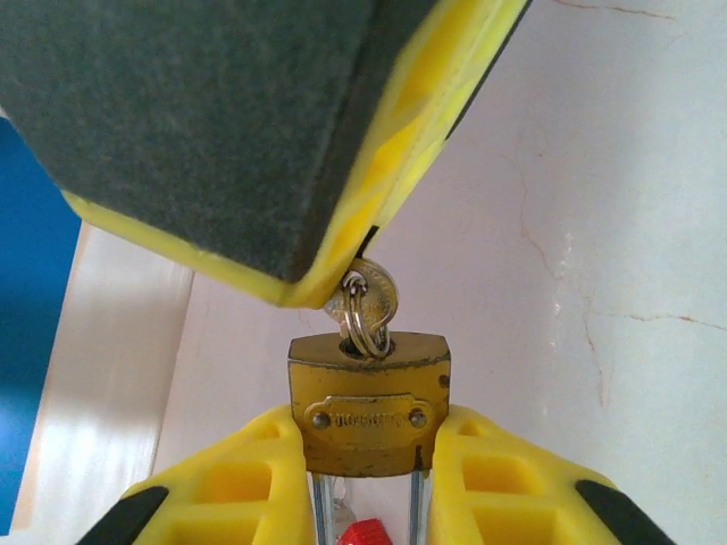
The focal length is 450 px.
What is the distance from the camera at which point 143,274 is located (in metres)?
0.53

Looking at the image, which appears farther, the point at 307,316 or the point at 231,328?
the point at 231,328

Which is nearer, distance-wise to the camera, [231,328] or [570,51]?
[570,51]

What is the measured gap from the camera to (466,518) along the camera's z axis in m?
0.06

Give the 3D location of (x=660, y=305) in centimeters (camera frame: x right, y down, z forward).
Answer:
(11.0, 1.3, 16.4)

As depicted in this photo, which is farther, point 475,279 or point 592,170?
point 475,279

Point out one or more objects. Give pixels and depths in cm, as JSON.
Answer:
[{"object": "key", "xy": [375, 298], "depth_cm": 8.3}, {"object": "padlock", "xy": [369, 407], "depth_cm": 8.0}]

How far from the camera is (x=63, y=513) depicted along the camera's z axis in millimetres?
486

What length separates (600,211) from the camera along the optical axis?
0.19m

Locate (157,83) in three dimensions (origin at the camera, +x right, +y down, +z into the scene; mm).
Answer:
(-17, -16, 37)

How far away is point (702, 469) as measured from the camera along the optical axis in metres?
0.15

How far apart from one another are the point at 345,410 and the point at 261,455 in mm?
16

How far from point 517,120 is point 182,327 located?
468mm

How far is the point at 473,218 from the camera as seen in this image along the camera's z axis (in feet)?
0.78

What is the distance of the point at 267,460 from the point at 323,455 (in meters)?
0.01

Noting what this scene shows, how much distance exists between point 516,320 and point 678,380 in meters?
0.07

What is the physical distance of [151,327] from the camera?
53.3 centimetres

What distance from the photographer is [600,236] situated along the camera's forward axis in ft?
0.61
